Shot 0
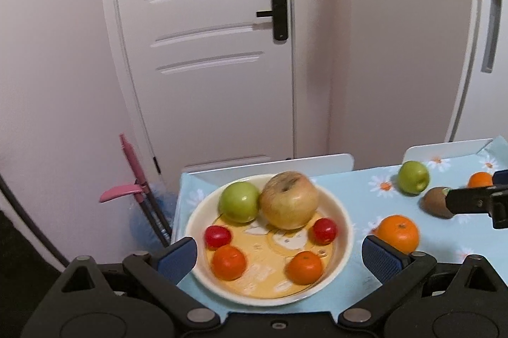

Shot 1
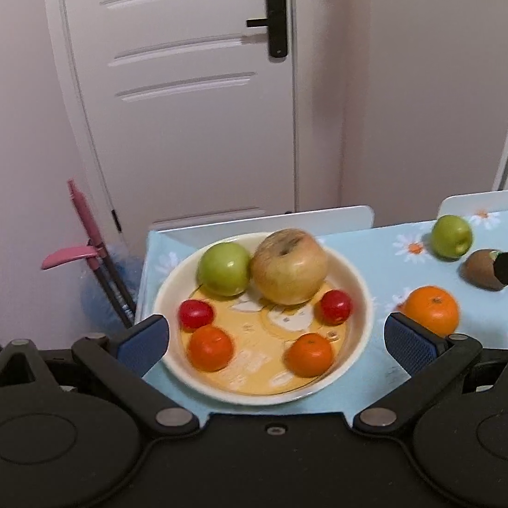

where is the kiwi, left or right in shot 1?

Right

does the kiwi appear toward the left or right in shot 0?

Right

